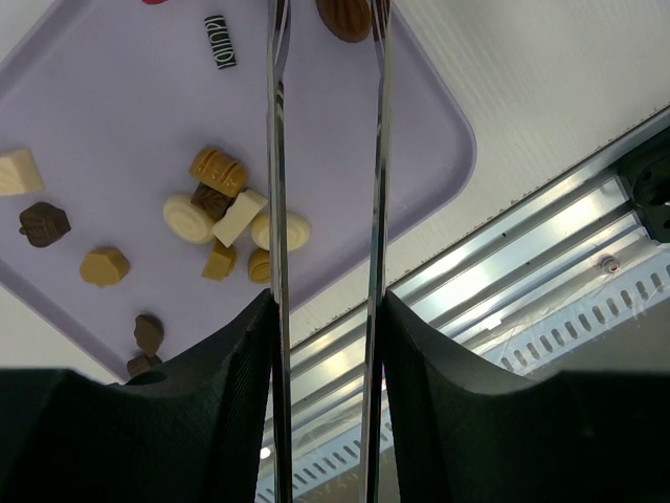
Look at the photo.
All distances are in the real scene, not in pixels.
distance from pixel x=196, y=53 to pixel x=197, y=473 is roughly 233 mm
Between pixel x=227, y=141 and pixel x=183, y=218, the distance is 55 mm.
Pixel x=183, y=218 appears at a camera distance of 256 mm.
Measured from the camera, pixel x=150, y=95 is 241 mm away.
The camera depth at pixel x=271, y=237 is 264 mm.
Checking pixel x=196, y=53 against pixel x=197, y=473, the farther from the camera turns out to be pixel x=196, y=53.
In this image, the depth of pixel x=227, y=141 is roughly 252 mm.
